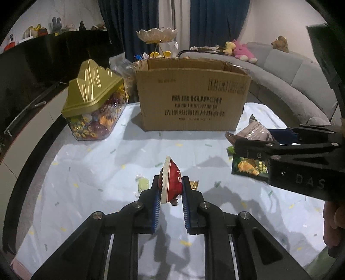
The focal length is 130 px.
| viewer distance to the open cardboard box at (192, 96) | 24.7 centimetres. |
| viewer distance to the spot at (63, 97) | 96.1 centimetres. |
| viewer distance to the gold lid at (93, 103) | 23.6 centimetres. |
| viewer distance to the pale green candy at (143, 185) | 20.6 centimetres. |
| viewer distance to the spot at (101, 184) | 21.2 centimetres. |
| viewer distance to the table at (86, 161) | 25.0 centimetres. |
